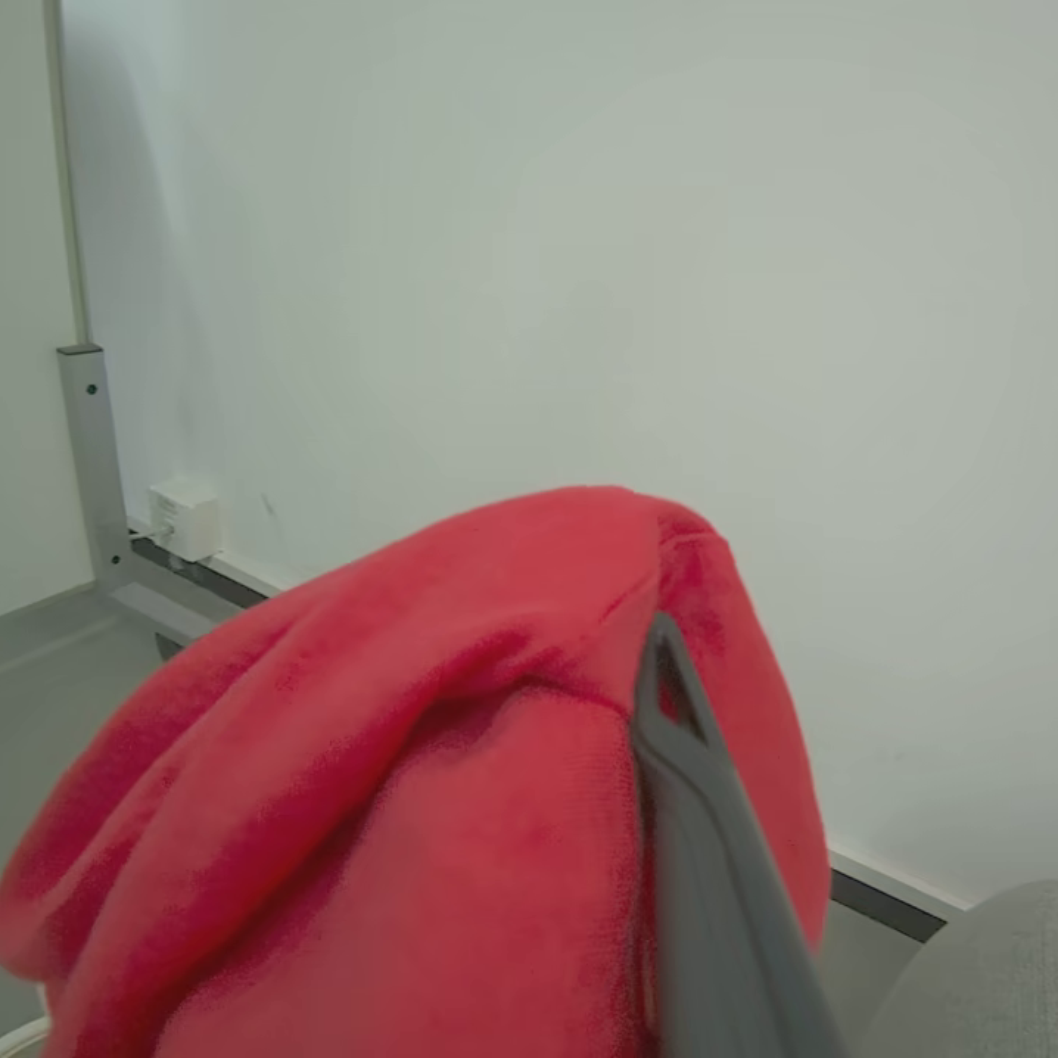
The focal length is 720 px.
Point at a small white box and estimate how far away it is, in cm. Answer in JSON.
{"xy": [184, 520], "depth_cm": 97.2}
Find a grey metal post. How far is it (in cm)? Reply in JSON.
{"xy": [80, 438], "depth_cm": 81.0}
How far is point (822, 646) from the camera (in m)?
0.69
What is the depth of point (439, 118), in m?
0.67
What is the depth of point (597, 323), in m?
0.67
